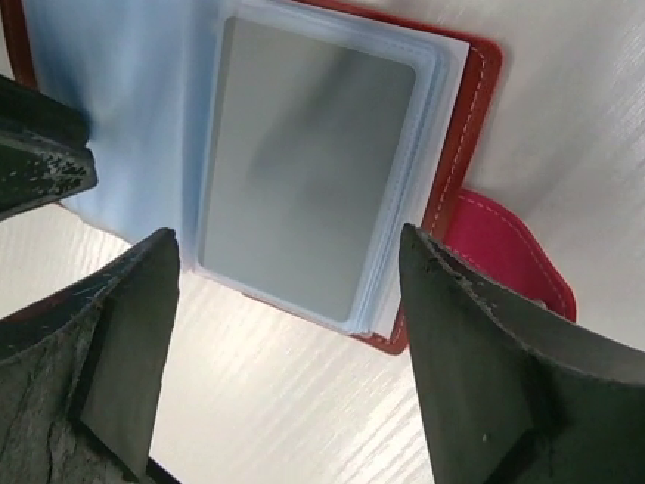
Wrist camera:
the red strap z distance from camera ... 6 in
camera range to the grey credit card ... 6 in
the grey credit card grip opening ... 2 in
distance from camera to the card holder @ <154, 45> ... 7 in
